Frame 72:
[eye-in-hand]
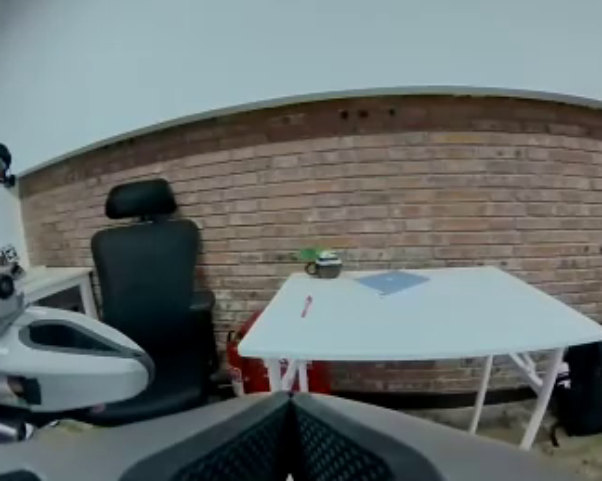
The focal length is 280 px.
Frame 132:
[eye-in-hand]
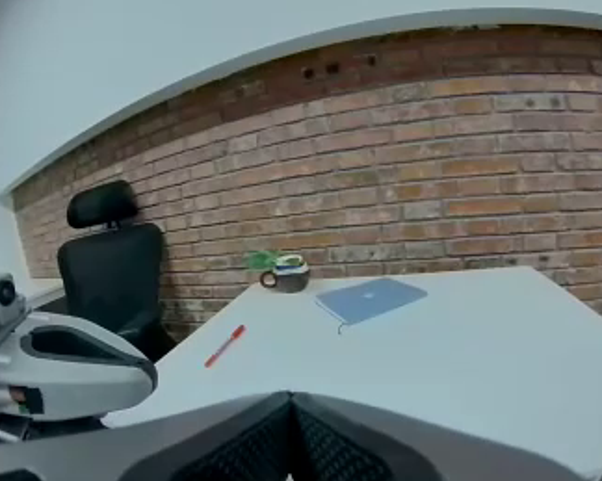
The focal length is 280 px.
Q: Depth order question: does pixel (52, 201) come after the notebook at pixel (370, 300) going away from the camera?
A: yes
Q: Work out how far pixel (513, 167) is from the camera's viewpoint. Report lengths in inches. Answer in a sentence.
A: Along the camera's viewing axis, pixel (513, 167) is 28 inches out.
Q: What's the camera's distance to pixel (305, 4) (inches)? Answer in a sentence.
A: As far as I can tell, pixel (305, 4) is 26 inches from the camera.
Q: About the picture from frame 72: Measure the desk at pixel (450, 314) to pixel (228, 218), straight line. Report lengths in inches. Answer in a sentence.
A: The segment joining the desk at pixel (450, 314) and pixel (228, 218) has a length of 40 inches.
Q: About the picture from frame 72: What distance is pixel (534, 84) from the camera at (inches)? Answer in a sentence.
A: From the lens, pixel (534, 84) is about 33 inches away.
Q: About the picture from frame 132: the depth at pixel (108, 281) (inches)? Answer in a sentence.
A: Pixel (108, 281) appears at a camera distance of 41 inches.
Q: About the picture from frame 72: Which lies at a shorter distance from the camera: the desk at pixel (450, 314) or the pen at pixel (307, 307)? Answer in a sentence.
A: Of the two, the desk at pixel (450, 314) and the pen at pixel (307, 307), the one nearest the camera is the desk.
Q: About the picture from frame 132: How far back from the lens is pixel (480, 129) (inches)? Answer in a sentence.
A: Seen from the camera, pixel (480, 129) lies at a depth of 28 inches.
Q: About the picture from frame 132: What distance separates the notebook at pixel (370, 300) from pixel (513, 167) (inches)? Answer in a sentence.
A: In the real scene, the notebook at pixel (370, 300) and pixel (513, 167) are separated by 23 inches, point to point.
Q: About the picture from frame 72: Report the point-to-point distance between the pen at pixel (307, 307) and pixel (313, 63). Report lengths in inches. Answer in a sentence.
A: The distance of the pen at pixel (307, 307) from pixel (313, 63) is about 35 inches.
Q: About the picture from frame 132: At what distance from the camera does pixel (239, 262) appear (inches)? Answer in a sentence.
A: The image puts pixel (239, 262) at a depth of 41 inches.
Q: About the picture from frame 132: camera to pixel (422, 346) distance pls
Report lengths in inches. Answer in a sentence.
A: In camera coordinates, pixel (422, 346) has a depth of 16 inches.
